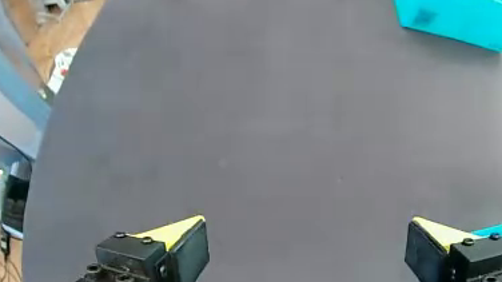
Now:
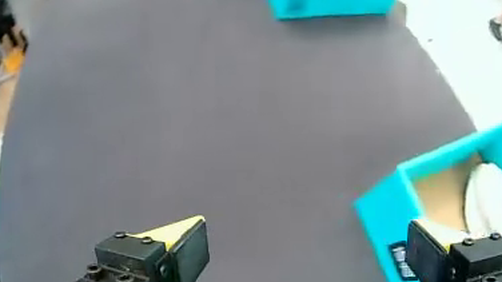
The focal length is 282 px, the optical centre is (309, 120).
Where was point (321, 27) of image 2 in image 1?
[439, 48]
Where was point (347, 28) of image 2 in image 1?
[463, 57]
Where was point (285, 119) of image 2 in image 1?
[391, 136]
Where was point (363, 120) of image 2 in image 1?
[462, 158]
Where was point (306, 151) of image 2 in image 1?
[404, 175]
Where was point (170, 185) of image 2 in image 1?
[256, 171]
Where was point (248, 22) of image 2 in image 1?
[371, 20]
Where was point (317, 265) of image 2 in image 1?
out of view
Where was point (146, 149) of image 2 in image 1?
[238, 124]
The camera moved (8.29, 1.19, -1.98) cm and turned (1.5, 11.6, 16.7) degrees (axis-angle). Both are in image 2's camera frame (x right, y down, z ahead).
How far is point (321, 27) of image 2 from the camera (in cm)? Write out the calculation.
In image 1: (439, 48)
Lens distortion: too large to triangulate
Estimated depth: about 59.5 cm
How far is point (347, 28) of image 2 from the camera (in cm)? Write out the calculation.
In image 1: (463, 57)
Lens distortion: too large to triangulate
Estimated depth: about 61.0 cm
